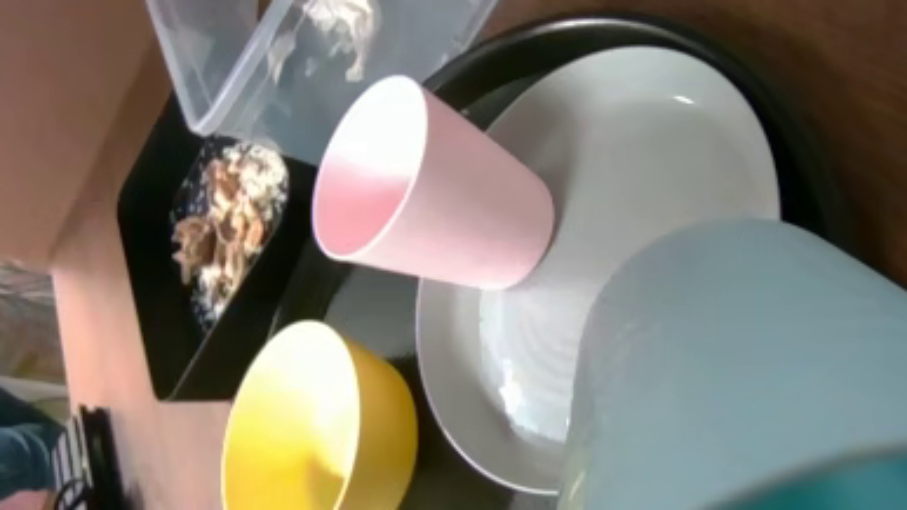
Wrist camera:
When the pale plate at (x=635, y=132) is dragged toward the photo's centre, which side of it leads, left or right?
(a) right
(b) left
(b) left
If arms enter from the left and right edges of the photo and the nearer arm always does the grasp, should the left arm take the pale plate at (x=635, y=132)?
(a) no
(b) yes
(a) no
